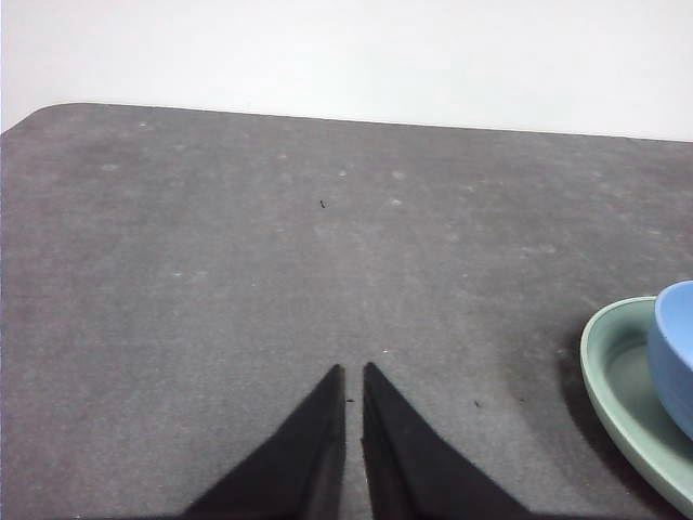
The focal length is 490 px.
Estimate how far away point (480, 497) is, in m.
0.069
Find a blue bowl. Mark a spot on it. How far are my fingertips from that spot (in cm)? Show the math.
Where the fingertips would meet: pixel (358, 378), depth ≈ 12.3 cm
Blue bowl: pixel (676, 352), depth ≈ 24.0 cm
Ahead = object depth - fingertip depth = 24.0 - 12.3 = 11.7 cm
Right of the fingertips ≈ 15.5 cm
Down from the fingertips ≈ 1.5 cm
Distance = √(ahead² + right² + down²) = √(11.7² + 15.5² + 1.5²) = 19.5 cm
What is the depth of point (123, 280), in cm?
34.1
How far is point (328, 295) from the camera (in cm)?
35.2
